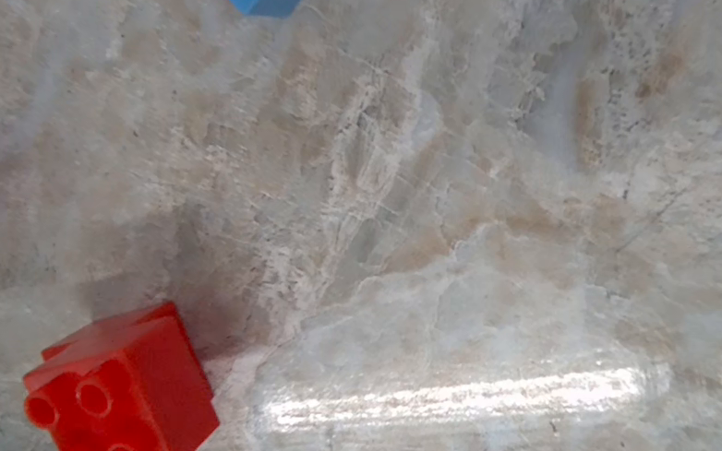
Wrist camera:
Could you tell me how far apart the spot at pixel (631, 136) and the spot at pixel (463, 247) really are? approximately 5.1 cm
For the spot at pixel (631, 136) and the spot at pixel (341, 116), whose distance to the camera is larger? the spot at pixel (341, 116)
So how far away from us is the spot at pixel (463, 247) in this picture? approximately 16.3 cm
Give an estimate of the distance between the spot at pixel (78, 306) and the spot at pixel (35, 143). approximately 4.7 cm
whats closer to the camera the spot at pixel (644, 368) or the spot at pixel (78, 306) the spot at pixel (644, 368)
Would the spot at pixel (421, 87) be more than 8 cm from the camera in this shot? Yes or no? yes
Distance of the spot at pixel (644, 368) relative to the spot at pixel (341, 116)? approximately 10.1 cm
